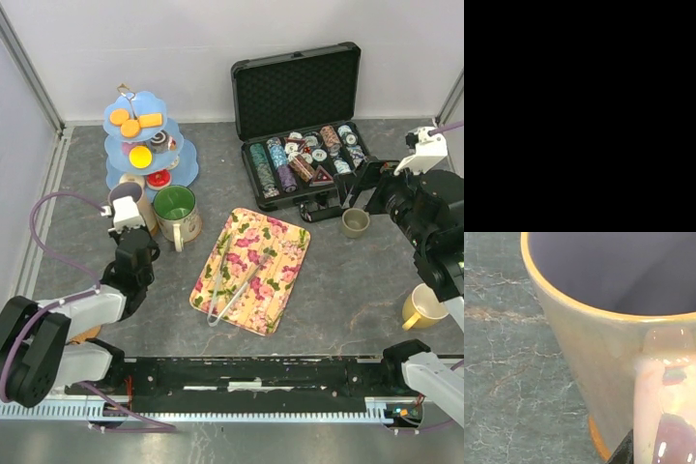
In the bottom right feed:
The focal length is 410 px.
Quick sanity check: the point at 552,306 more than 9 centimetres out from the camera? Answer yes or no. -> Yes
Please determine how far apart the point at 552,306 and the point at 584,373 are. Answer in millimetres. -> Roughly 26 millimetres
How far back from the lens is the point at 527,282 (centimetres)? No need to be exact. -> Roughly 32 centimetres
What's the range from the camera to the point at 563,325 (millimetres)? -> Roughly 119 millimetres
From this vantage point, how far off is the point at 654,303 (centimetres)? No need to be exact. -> Roughly 18 centimetres
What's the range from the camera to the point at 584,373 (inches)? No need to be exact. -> Roughly 5 inches
